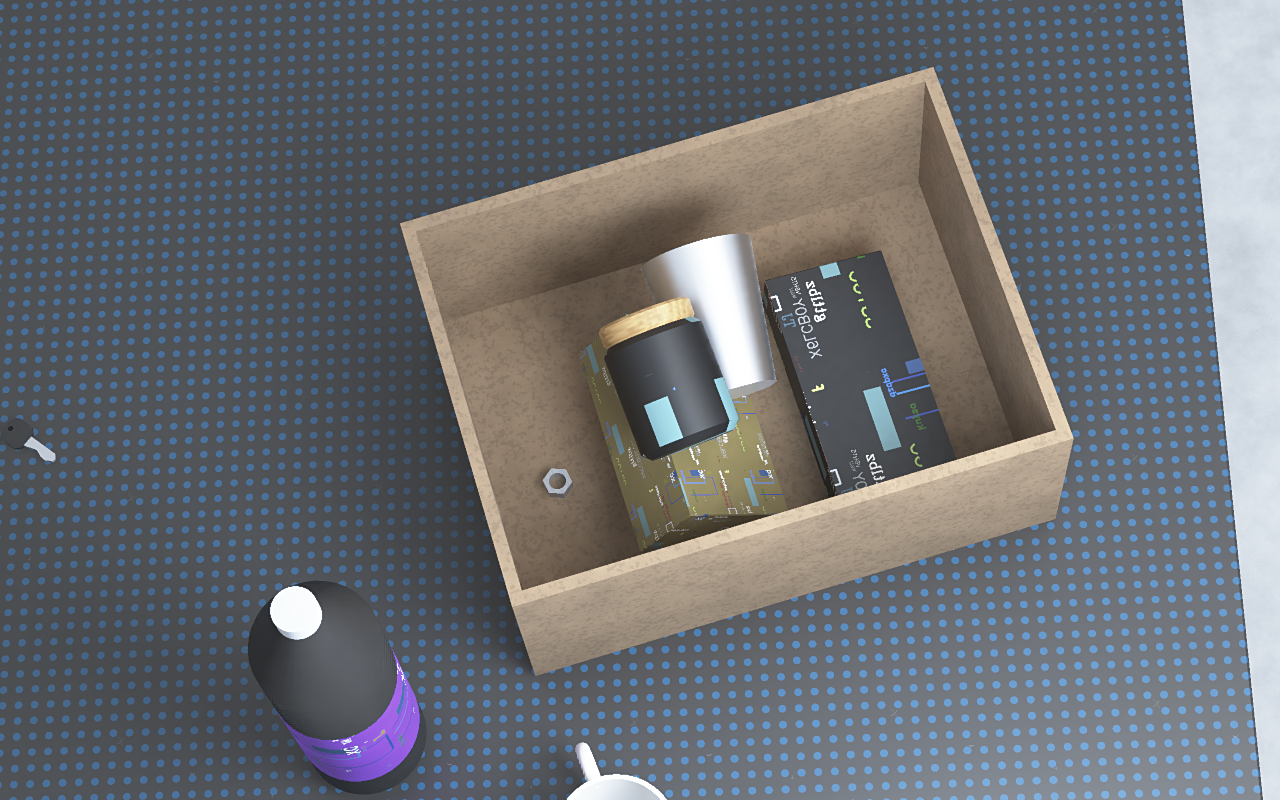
Input: How far into the scene is the cup near x=721, y=304, counting from the camera?
Output: 2.07 metres
Input: I'd like the distance from the camera to the jar near x=667, y=378.
Output: 2.01 metres
Input: What's the camera depth reading for the nut near x=554, y=475?
Output: 2.18 metres
Input: How far off is the key near x=25, y=439 from whoever took this picture?
Output: 2.22 metres
